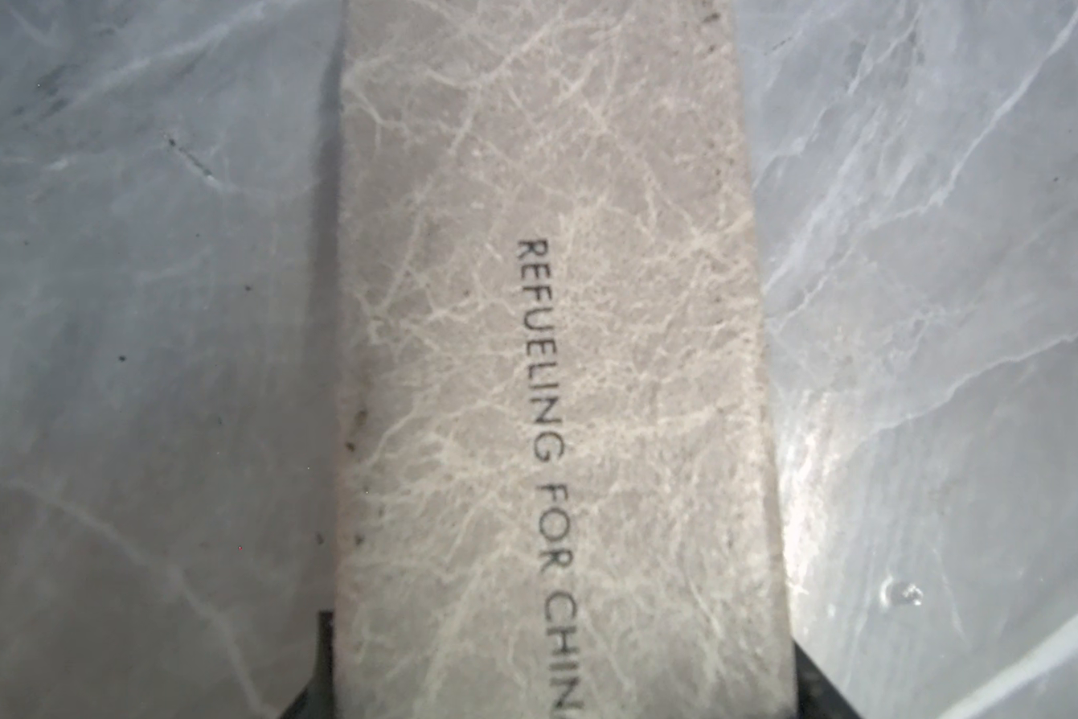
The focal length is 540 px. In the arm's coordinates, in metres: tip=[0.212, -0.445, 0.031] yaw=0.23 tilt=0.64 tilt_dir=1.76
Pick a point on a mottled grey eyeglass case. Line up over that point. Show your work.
Mottled grey eyeglass case: pixel (567, 651)
Spot straight below the gripper: (575, 665)
Offset right in the image ~ -0.001 m
Offset up in the image ~ 0.008 m
Image right, in the arm's axes = (cos(yaw), sin(yaw)) = (cos(0.23), sin(0.23)) = (0.974, 0.228)
Image up, in the arm's axes = (-sin(yaw), cos(yaw)) = (-0.228, 0.974)
Move = offset right * image right + offset up * image up = -0.001 * (0.974, 0.228) + 0.008 * (-0.228, 0.974) = (-0.003, 0.008) m
Goal = tip + move = (0.212, -0.445) + (-0.003, 0.008) = (0.209, -0.437) m
Distance to move = sqrt((-0.003)**2 + 0.008**2) = 0.009 m
Lined up before moving (within 0.02 m)? 0.009 < 0.02, so yes
